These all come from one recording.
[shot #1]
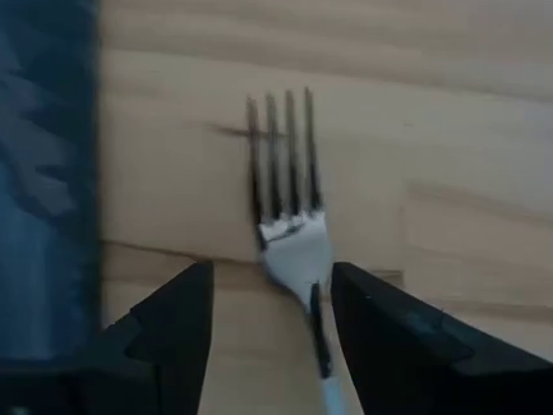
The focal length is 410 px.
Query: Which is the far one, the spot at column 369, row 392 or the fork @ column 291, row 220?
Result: The fork @ column 291, row 220.
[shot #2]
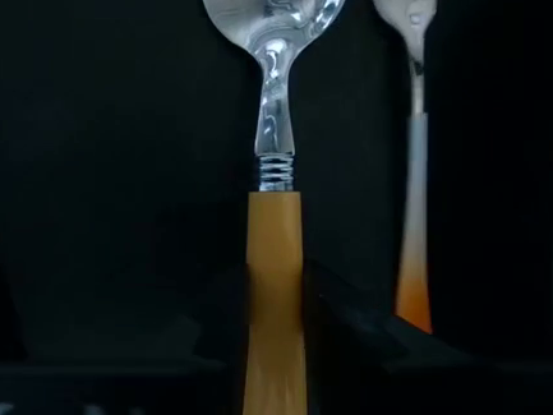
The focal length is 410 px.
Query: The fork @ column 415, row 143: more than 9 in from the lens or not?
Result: No.
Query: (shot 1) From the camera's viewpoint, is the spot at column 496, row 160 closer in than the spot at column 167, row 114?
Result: No.
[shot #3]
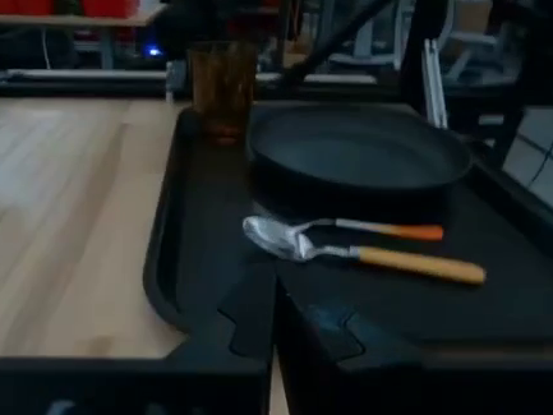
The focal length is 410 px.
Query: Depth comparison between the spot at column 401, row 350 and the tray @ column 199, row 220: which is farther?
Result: The tray @ column 199, row 220.
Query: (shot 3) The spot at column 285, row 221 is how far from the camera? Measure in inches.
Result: 15.5 in.
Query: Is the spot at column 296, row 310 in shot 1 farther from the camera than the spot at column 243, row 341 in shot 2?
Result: Yes.
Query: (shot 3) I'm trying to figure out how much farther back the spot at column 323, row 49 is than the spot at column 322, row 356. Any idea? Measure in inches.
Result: 24.4 in.
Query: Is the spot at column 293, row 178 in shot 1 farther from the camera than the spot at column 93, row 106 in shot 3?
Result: No.
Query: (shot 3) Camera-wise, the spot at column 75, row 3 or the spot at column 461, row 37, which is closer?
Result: The spot at column 75, row 3.
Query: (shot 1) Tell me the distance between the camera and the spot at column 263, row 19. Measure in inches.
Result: 5.0 in.
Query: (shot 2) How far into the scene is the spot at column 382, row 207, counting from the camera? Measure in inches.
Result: 5.3 in.
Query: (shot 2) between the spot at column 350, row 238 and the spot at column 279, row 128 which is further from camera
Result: The spot at column 350, row 238.
